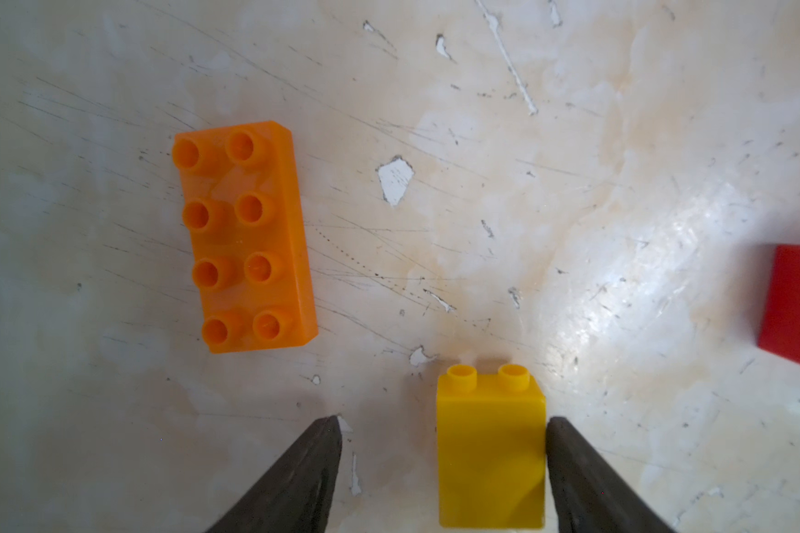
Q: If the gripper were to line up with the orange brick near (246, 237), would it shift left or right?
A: For the orange brick near (246, 237), it's left.
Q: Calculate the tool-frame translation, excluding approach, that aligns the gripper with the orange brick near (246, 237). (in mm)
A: It's 56 millimeters to the left and 53 millimeters up in the gripper's frame.
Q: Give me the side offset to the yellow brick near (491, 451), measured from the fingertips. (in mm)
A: Best guess: 16 millimeters to the right.
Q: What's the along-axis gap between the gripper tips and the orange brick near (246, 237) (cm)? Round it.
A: About 2 centimeters, forward only.
